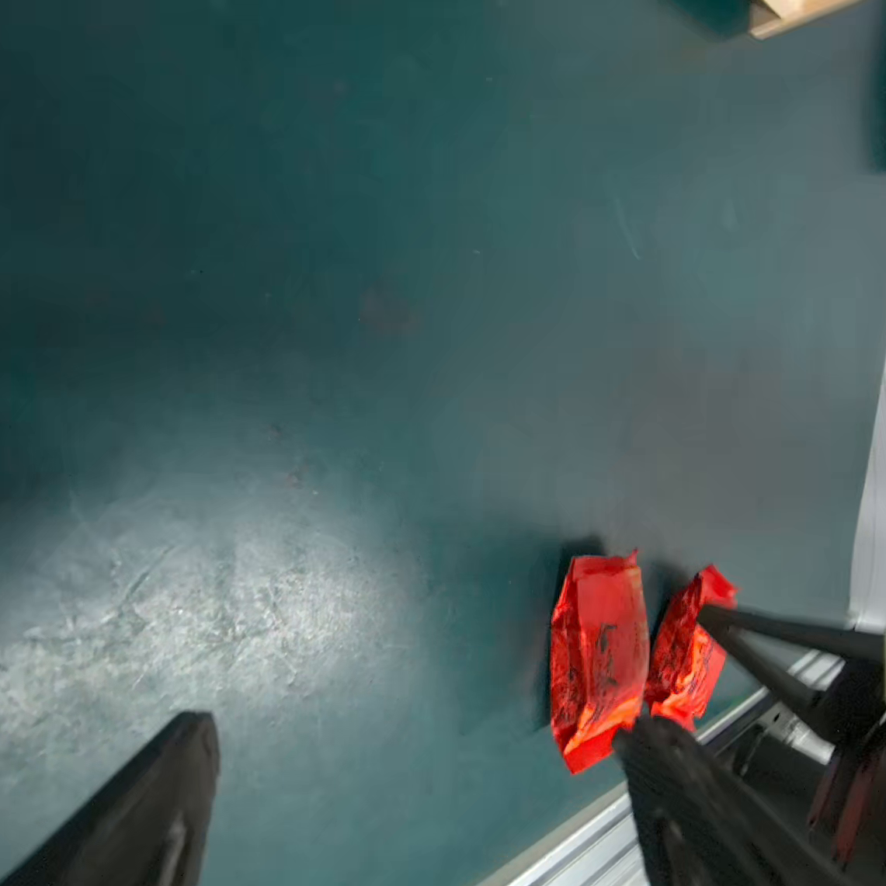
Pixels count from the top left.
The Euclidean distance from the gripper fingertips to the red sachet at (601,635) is 184 millimetres.
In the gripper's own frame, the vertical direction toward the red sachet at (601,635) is down.
